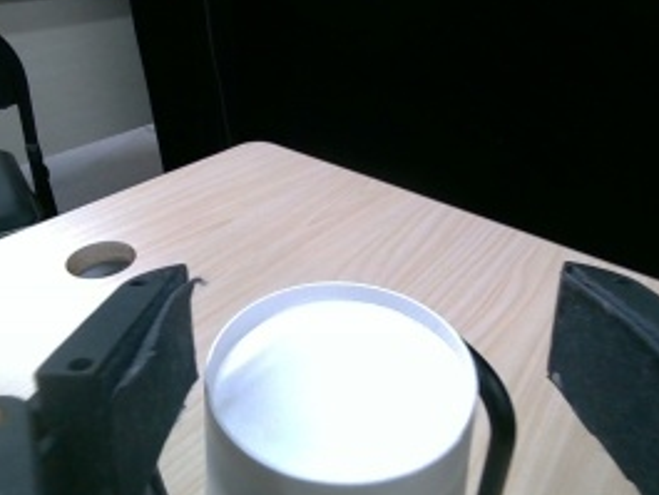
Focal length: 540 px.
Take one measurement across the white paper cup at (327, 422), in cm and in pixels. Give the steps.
True size ~ 4.3 cm
Endpoints: (207, 422), (468, 422)
Apparent size = 468 - 207 = 261 px
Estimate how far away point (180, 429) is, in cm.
27.7
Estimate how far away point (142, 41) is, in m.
1.252
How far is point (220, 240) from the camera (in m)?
0.427
